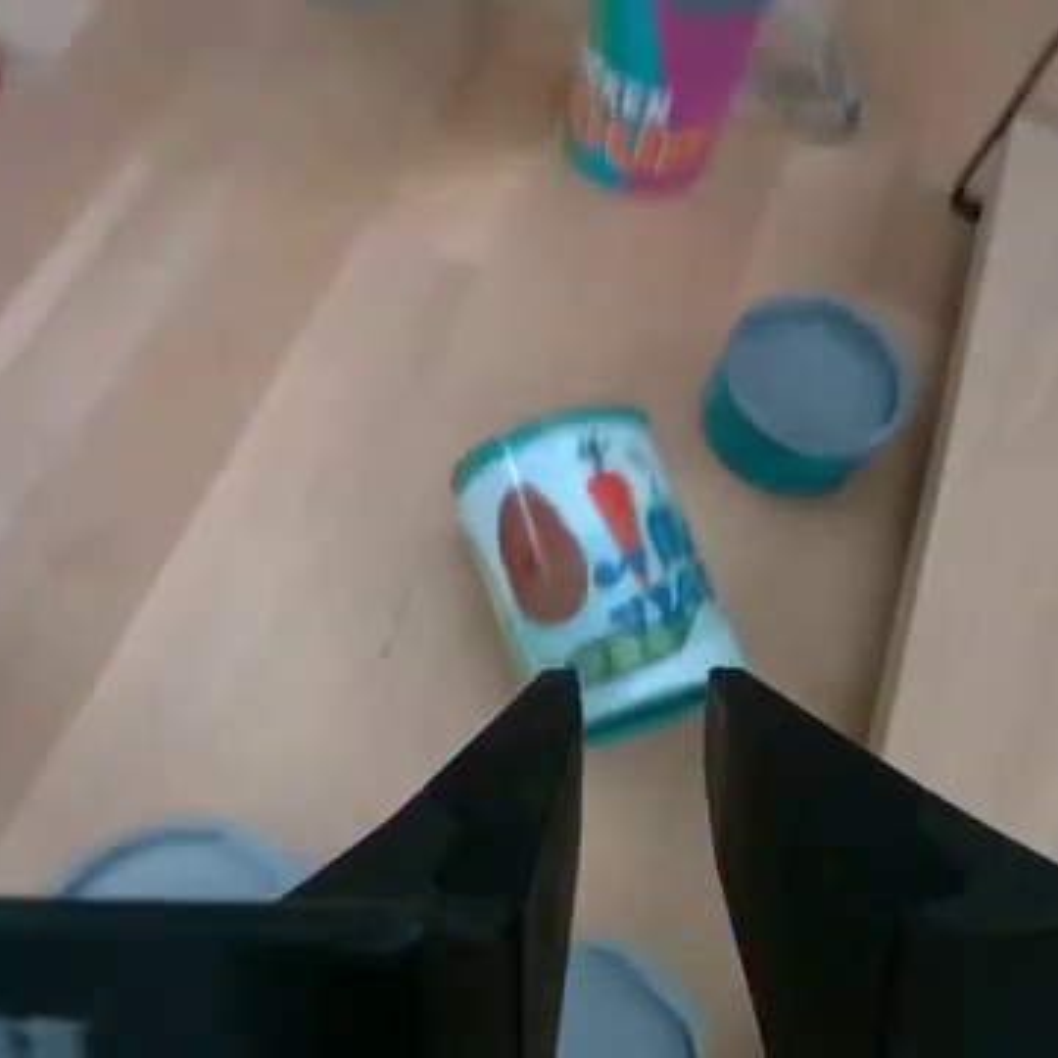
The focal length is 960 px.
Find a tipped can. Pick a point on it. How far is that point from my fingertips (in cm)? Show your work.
Where the fingertips would meet: at (637, 705), depth: about 11.0 cm
Tipped can: at (601, 565), depth: about 25.1 cm
Ahead = object depth - fingertip depth = 25.1 - 11.0 = 14.1 cm
Right of the fingertips: about 0.4 cm
Down from the fingertips: about -1.2 cm
Straight-line distance = sqrt(ahead^2 + right^2 + down^2) = sqrt(14.1^2 + 0.4^2 + (-1.2)^2) = 14.2 cm
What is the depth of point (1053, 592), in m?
0.28
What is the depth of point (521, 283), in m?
0.36
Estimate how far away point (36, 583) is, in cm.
28.9
